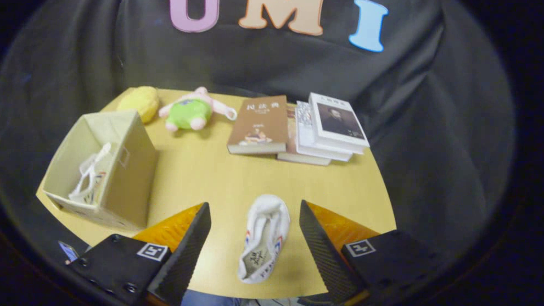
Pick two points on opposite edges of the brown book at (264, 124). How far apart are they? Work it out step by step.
Physical size ≈ 16.3 cm
Endpoints: (233, 125), (286, 124)
Size in pixels = sqrt((286 - 233)^2 + (125 - 124)^2) = 53 px
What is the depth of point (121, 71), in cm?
80.4
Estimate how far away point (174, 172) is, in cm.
43.8
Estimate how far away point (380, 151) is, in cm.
94.1
